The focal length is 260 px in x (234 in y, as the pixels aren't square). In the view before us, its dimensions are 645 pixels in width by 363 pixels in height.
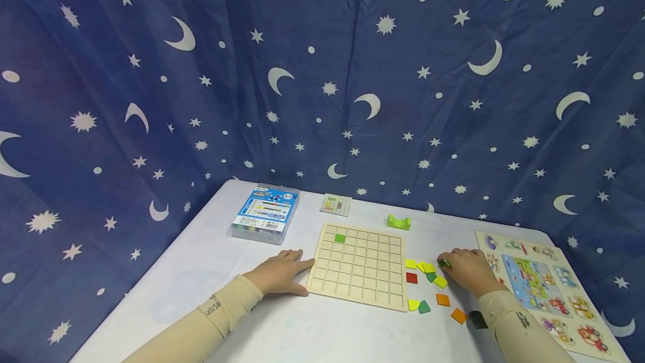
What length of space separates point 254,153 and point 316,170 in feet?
0.62

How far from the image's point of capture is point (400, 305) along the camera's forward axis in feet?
1.78

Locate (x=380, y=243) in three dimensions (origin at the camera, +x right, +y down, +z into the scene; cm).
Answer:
(15.4, 18.3, 67.8)

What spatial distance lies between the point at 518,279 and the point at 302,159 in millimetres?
643

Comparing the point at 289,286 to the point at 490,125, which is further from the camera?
the point at 490,125

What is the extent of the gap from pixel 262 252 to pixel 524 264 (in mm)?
672

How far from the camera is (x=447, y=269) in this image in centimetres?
60.3

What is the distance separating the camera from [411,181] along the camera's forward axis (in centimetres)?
74.7

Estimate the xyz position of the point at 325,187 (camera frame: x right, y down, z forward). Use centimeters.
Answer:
(1.0, 2.1, 81.0)

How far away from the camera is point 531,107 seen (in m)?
0.56

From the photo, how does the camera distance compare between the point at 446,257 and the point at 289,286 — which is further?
the point at 446,257

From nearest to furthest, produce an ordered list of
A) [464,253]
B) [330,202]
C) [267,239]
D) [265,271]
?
[265,271] → [464,253] → [267,239] → [330,202]

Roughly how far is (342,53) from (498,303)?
58.7 centimetres

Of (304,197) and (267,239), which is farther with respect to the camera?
(304,197)

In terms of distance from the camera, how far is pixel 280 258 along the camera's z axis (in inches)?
21.41

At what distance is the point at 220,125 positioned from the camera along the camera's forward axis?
69.7 cm

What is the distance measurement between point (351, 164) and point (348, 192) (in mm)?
123

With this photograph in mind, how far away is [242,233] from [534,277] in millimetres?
739

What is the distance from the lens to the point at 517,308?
41.6 centimetres

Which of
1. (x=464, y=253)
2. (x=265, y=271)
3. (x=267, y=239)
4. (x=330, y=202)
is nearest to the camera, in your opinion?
(x=265, y=271)

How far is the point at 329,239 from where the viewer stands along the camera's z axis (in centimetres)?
67.2

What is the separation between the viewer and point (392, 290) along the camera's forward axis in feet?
1.87

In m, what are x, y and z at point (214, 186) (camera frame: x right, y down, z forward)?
(-0.341, 0.018, 0.812)
